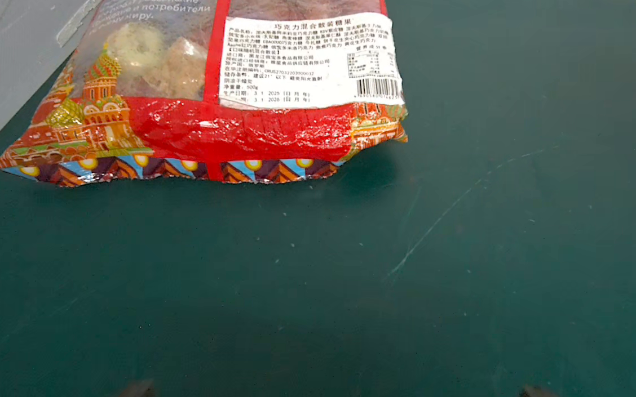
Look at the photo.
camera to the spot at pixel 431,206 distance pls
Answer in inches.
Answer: 7.9 inches
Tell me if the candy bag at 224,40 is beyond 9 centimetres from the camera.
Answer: yes
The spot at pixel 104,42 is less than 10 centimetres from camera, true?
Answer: no
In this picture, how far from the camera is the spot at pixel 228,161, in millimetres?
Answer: 205 millimetres
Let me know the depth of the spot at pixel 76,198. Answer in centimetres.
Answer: 21.3 centimetres
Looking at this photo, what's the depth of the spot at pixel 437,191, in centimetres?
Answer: 20.7 centimetres
